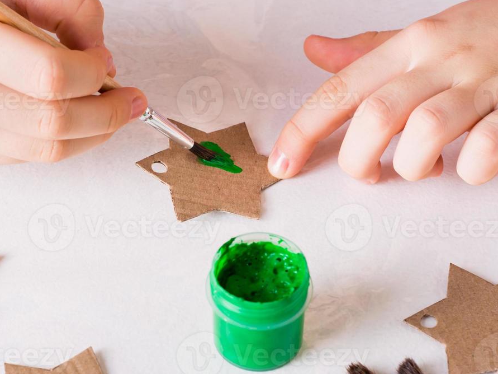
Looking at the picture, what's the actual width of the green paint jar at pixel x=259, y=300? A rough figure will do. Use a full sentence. To fit around the green paint jar at pixel x=259, y=300, the fingers should spread 35 millimetres.
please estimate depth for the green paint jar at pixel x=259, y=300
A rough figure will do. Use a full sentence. The picture puts the green paint jar at pixel x=259, y=300 at a depth of 374 millimetres.
